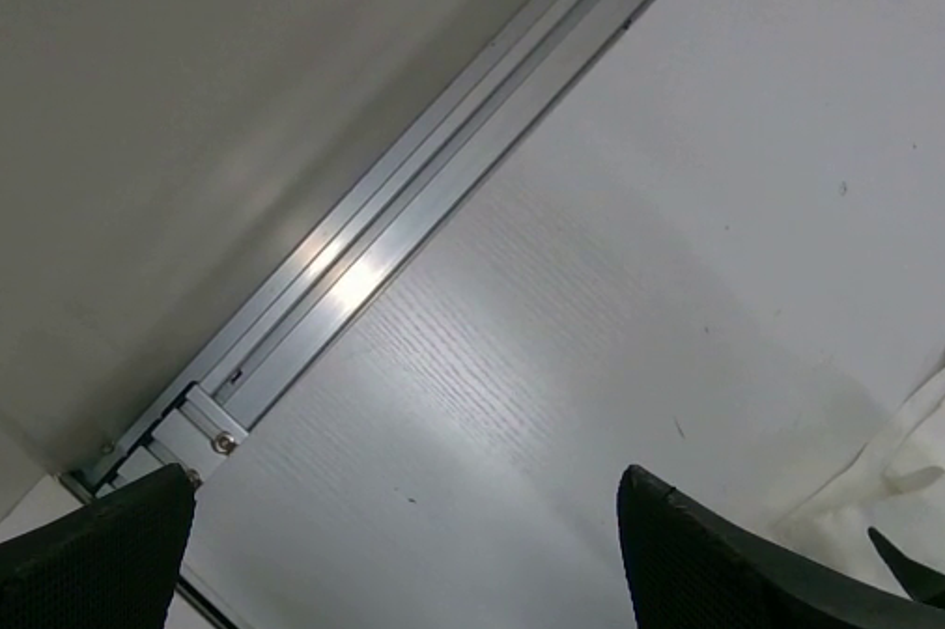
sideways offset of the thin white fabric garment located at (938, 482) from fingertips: 12 in to the right
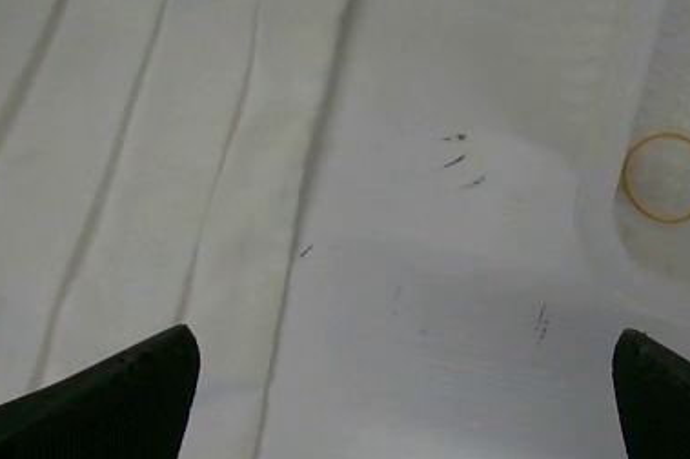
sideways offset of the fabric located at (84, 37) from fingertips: 6 in to the left
